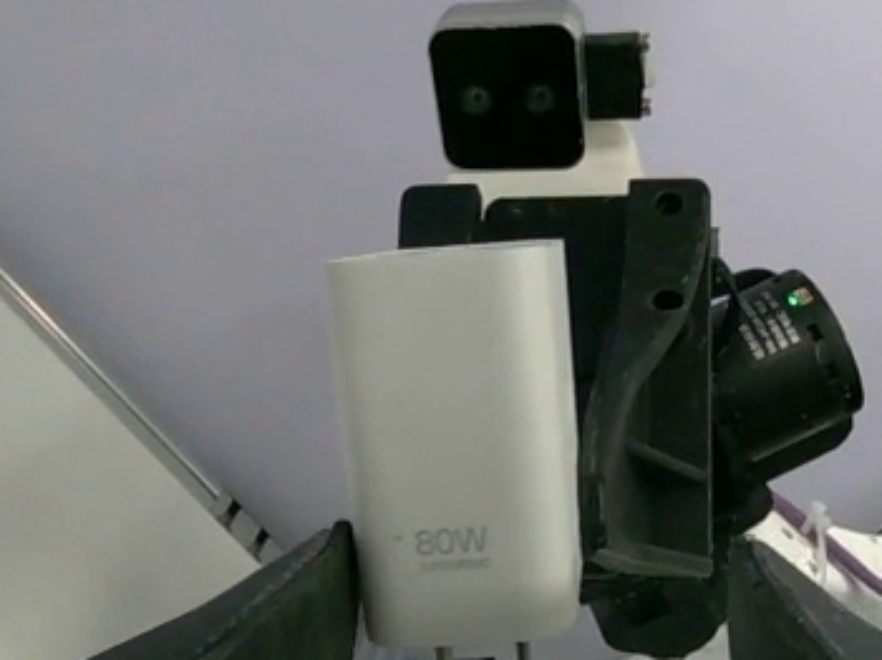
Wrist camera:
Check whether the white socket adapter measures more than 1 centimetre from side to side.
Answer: yes
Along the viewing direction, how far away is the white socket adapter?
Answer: roughly 13.8 centimetres
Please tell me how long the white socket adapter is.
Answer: roughly 5.7 centimetres
